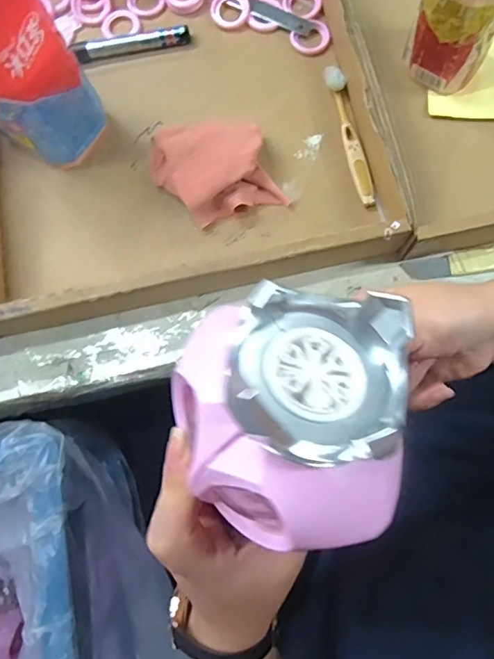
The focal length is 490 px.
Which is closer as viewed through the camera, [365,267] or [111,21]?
[365,267]

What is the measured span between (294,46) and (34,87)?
0.241 meters

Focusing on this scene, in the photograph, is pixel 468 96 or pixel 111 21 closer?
pixel 468 96

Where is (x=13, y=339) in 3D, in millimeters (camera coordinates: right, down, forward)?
(-193, 7, 428)

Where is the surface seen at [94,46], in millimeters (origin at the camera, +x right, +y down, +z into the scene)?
(-143, -267, 457)

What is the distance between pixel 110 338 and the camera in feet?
1.404

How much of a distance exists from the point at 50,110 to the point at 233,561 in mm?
350

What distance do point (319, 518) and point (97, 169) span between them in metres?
0.384

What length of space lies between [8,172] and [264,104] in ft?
0.801

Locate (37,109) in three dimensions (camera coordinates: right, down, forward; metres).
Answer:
(-0.159, -0.169, 0.377)

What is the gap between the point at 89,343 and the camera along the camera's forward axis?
0.428 m

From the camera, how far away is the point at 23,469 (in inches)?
15.43

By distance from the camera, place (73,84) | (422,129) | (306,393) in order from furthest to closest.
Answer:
(422,129) > (73,84) > (306,393)

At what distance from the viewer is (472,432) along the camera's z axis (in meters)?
0.413

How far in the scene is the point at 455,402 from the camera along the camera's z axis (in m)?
0.424

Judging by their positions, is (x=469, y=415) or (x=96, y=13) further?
(x=96, y=13)

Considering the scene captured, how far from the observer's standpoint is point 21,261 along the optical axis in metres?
0.439

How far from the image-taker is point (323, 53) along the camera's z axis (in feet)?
1.478

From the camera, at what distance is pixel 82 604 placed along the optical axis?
16.00 inches

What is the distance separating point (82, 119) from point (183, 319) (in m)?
0.192

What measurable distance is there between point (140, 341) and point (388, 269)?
0.221m

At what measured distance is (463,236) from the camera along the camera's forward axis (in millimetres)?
378

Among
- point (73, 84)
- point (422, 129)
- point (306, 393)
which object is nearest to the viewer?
point (306, 393)
